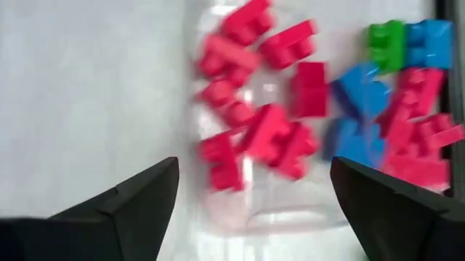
Would the green block seen at (386,33) have to shift left in the image to move horizontally toward the red block seen at (288,46)?
yes
Hit the green block seen at (386,33) sideways toward the nearest side edge of the frame. Which way is that, right or left?
right
